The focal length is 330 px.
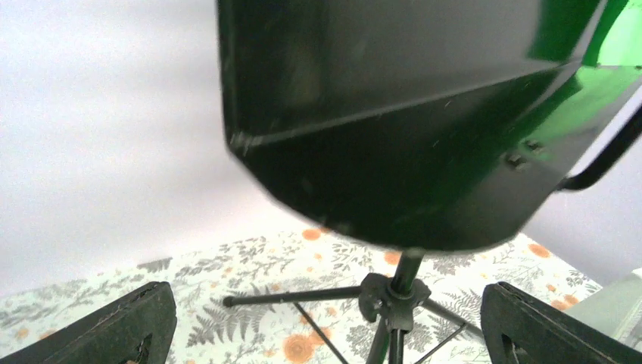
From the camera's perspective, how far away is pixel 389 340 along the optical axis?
0.304 meters

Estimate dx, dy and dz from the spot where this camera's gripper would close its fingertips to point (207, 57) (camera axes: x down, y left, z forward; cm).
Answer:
(-21.8, 17.2, 38.9)

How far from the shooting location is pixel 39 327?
0.473m

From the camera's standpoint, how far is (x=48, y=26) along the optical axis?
0.386m

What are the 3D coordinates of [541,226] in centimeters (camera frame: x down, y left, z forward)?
(11.4, -55.5, 82.1)

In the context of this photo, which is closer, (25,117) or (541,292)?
(25,117)

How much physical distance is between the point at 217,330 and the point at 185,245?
190 millimetres

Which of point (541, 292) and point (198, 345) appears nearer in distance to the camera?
point (198, 345)

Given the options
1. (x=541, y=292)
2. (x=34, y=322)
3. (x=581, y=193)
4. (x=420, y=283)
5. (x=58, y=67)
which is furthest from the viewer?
(x=581, y=193)

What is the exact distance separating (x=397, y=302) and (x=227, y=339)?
31.2 centimetres

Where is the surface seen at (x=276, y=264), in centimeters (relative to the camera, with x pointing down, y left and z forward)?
(16.0, 8.8, 63.3)

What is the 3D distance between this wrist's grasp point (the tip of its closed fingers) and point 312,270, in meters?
0.553

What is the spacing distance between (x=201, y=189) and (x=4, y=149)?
10.23 inches

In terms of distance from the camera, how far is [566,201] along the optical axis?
764mm

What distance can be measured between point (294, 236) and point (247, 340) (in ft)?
0.834

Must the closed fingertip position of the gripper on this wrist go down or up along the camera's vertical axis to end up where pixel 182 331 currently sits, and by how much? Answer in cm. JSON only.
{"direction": "down", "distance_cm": 19.4}

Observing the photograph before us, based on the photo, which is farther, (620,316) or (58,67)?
(620,316)

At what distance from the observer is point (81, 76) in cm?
42.2

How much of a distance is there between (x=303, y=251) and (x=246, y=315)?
0.180 metres

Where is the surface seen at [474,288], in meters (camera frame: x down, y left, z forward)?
(0.209, -0.297, 0.636)

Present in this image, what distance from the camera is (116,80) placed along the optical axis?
1.451 ft

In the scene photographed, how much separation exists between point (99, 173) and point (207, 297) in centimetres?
25.9

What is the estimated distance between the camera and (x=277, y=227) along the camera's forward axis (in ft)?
2.331

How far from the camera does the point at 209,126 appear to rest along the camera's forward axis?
1.750ft

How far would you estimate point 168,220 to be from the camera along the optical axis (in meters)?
0.581

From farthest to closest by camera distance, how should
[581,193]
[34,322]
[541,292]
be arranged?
[581,193] → [541,292] → [34,322]

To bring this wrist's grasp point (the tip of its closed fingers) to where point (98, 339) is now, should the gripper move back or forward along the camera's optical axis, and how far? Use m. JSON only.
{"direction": "back", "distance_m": 0.030}
